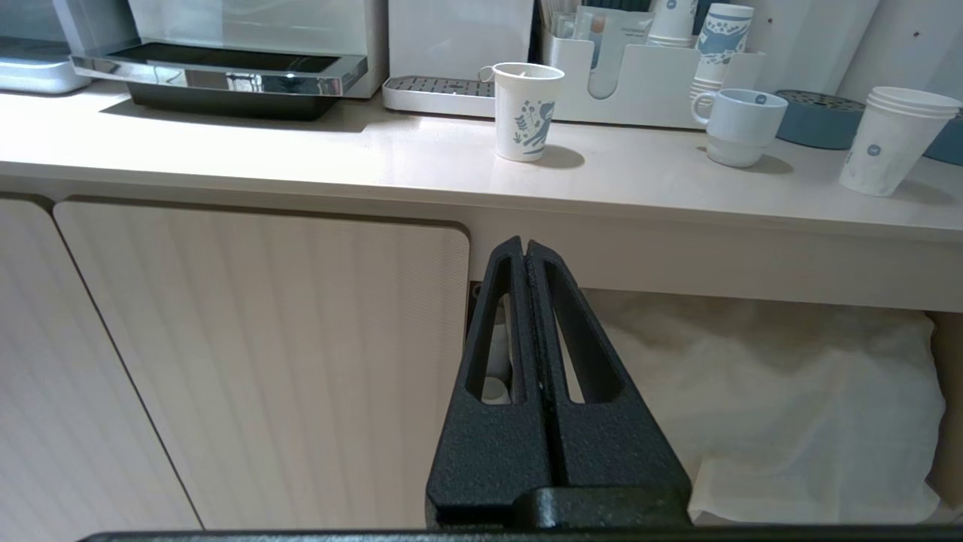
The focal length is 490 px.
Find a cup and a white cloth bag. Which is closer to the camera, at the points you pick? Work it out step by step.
Cup: at (743, 121), depth ≈ 54.1 cm
White cloth bag: at (791, 386), depth ≈ 74.3 cm
Depths: 54.1 < 74.3
Closer to the camera: cup
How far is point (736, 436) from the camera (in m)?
0.78
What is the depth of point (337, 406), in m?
0.62
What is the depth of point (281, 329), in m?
0.55
